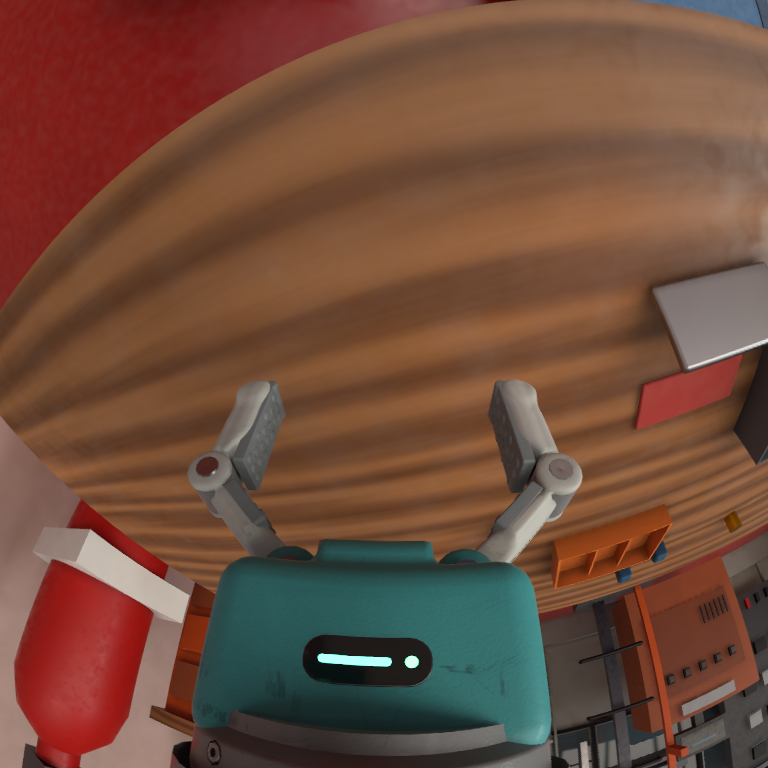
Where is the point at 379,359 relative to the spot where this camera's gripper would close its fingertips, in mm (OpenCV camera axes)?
(-3, -19, 95)

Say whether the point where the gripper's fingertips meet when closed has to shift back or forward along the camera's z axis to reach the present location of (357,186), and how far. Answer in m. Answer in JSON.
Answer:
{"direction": "forward", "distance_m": 0.033}

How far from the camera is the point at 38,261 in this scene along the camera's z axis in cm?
16.5

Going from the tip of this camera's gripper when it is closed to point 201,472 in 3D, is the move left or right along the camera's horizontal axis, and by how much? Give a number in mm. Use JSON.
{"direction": "left", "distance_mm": 48}

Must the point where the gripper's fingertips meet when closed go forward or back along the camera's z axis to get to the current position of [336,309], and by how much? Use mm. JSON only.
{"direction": "forward", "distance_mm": 75}

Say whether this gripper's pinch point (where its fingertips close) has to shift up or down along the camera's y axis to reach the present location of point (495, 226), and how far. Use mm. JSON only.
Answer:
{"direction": "up", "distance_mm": 82}

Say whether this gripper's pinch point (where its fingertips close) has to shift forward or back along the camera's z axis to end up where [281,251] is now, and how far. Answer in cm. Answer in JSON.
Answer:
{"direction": "forward", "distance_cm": 5.4}

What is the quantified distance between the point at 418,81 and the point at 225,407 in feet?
0.76

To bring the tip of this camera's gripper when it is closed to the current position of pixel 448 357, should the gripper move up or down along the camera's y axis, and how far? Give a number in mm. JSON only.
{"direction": "up", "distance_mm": 20}

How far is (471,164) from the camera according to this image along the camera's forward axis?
5.66 inches

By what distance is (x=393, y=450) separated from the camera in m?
0.27

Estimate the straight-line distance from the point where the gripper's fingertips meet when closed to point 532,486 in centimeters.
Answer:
5.7

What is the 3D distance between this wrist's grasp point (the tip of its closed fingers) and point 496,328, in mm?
108

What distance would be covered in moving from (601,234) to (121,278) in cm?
28.0

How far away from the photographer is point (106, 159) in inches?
29.98

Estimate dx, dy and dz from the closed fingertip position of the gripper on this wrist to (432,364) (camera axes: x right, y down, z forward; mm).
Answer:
(29, -16, 97)

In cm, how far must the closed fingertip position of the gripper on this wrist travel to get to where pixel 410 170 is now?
10.6

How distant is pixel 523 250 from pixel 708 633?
4288 millimetres

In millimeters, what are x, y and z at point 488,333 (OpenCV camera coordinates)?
(60, -29, 202)

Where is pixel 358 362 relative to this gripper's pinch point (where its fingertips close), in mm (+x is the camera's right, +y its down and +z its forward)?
(-16, -17, 97)
